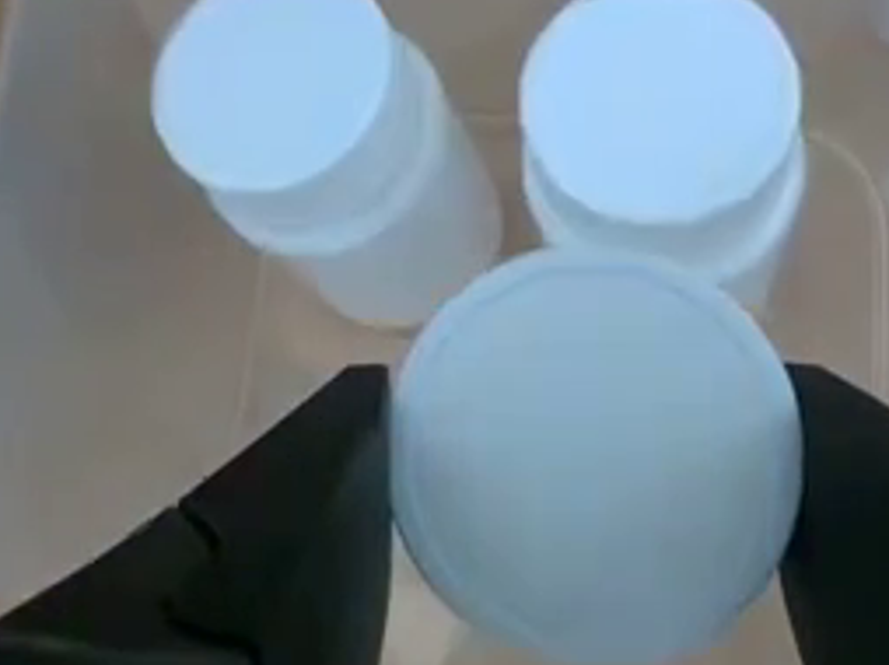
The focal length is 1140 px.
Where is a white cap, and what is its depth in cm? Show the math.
Pixel: (596, 439)
Edge pixels: (596, 253), (596, 663)
Span in pixels = 663 - 253 = 410 px
True span ~ 3.4 cm
Distance = focal length * true span / span in pixels = 1140 * 3.4 / 410 = 9.5 cm
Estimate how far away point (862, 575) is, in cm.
8.1
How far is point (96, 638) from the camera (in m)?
0.058
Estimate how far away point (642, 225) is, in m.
0.142
